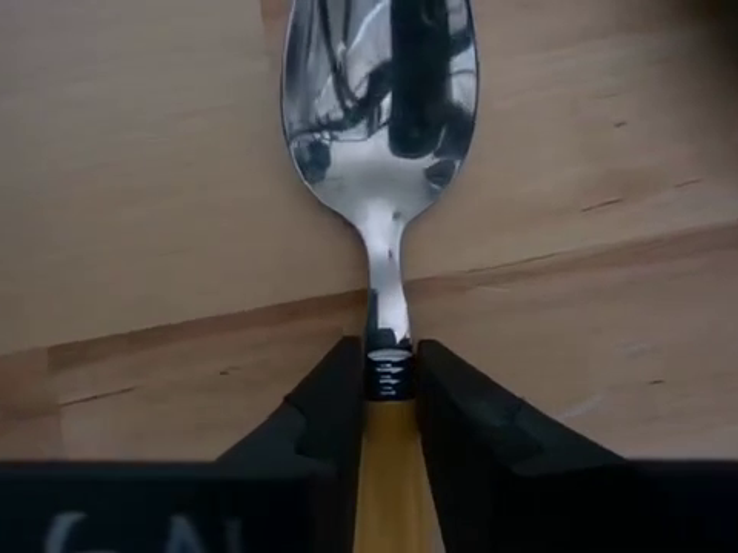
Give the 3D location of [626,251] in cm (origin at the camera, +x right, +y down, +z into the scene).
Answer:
(5.6, -0.6, 11.1)

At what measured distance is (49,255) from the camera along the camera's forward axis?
0.103 m

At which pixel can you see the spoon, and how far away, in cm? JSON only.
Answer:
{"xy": [380, 106], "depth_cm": 9.7}

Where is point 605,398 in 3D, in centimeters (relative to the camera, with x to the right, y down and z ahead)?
(5.2, 2.7, 11.2)

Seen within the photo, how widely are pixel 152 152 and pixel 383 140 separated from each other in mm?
49

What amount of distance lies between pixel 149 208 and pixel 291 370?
0.149ft

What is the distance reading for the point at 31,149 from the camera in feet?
0.336

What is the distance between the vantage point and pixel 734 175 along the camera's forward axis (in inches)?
4.43

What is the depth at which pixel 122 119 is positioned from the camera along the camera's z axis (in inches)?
4.08

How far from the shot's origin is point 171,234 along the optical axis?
0.335 feet

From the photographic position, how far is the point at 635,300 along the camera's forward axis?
0.366 ft

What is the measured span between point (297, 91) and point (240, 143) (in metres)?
0.016

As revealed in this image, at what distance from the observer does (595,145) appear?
11.0 cm

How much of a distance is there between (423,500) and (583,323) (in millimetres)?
51

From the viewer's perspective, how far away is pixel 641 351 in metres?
0.112
